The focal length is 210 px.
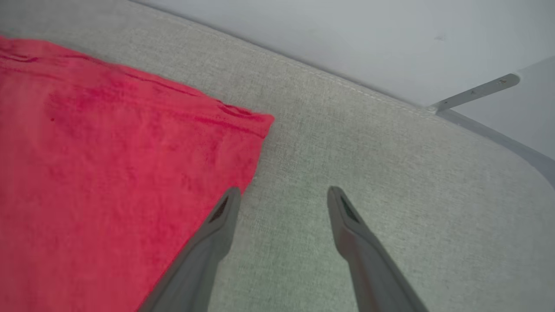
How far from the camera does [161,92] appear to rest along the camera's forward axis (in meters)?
0.162

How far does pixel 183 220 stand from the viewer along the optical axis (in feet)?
0.483

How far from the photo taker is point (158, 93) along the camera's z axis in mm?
161

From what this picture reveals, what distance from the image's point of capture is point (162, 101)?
16.0cm

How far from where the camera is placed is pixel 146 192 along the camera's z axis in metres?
0.147

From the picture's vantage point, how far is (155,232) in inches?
5.62
